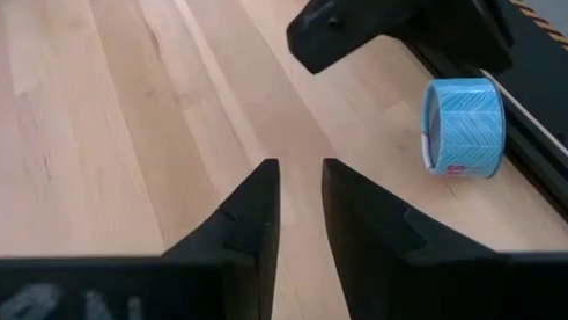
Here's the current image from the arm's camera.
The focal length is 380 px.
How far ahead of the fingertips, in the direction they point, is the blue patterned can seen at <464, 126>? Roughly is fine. around 10 cm
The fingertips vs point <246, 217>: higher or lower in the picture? higher
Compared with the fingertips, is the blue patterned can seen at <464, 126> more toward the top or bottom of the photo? top
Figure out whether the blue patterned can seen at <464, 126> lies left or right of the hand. right
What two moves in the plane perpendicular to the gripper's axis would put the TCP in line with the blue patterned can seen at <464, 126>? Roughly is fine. 10 cm right, then 3 cm down
